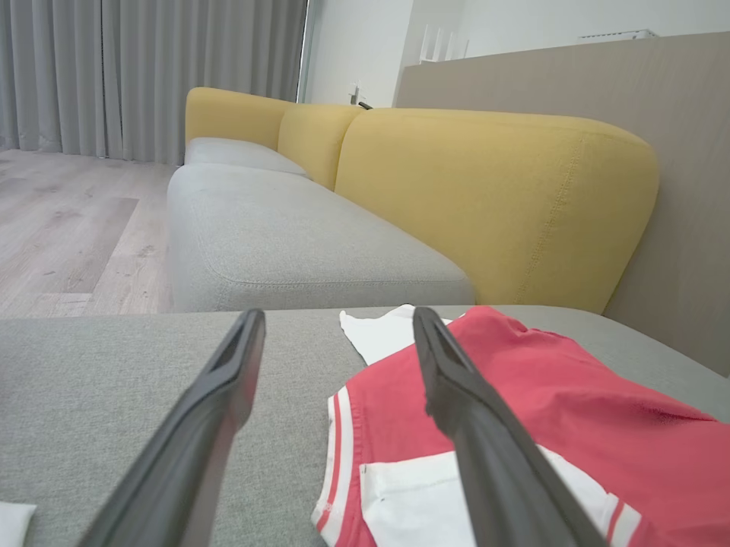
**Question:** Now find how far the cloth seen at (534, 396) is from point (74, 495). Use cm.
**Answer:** About 31.2 cm.

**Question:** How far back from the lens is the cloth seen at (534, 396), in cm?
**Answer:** About 30.2 cm.

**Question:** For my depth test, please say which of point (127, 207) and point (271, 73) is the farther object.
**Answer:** Point (271, 73).

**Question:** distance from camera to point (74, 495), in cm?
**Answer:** About 16.4 cm.

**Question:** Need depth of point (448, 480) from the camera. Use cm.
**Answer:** About 21.9 cm.

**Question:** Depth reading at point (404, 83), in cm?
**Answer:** About 178.9 cm.

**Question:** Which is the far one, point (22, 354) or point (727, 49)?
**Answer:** Point (727, 49).

